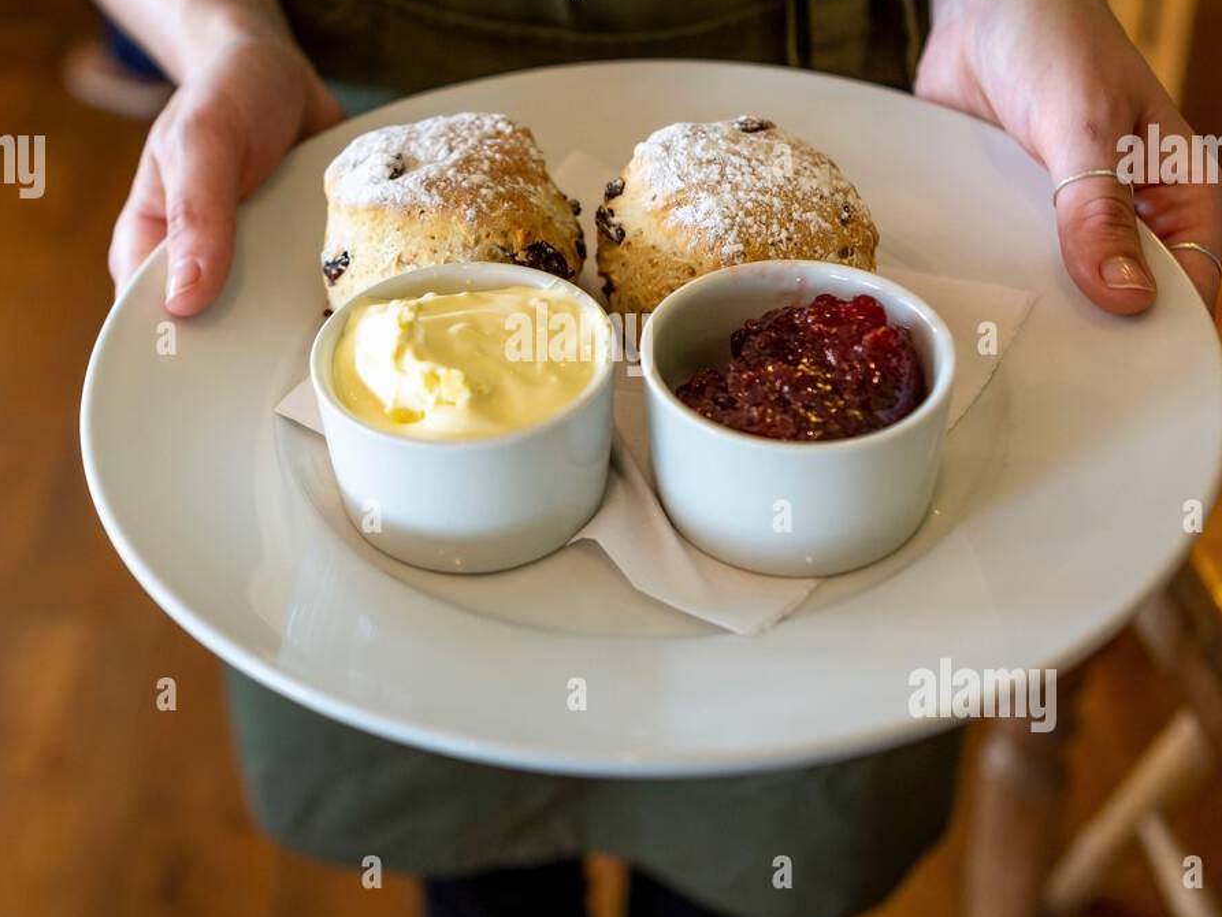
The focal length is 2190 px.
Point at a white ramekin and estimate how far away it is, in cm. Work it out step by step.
Position in the image: (787, 475)
Endpoints: (680, 289), (880, 556)
Size in the image = sqrt((880 - 680)^2 + (556 - 289)^2) = 334 px
Actual size: about 8.2 cm
Distance = focal length * actual size / size in the image = 2190 * 8.2 / 334 = 53.8 cm
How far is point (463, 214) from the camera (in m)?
0.59
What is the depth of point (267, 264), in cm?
61.4
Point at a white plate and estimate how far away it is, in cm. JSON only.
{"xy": [571, 613], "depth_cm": 53.5}
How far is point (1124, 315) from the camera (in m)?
0.58
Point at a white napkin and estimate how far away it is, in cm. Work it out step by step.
Position in the image: (645, 513)
Endpoints: (576, 535), (1035, 300)
Size in the image = sqrt((1035 - 576)^2 + (535 - 300)^2) = 516 px
Actual size: about 13.1 cm
Distance = focal length * actual size / size in the image = 2190 * 13.1 / 516 = 55.6 cm
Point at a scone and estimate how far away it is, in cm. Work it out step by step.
Position in the image: (721, 210)
Endpoints: (597, 227), (853, 188)
Size in the image = sqrt((853 - 597)^2 + (227 - 188)^2) = 259 px
Actual size: about 7.1 cm
Distance = focal length * actual size / size in the image = 2190 * 7.1 / 259 = 60.0 cm
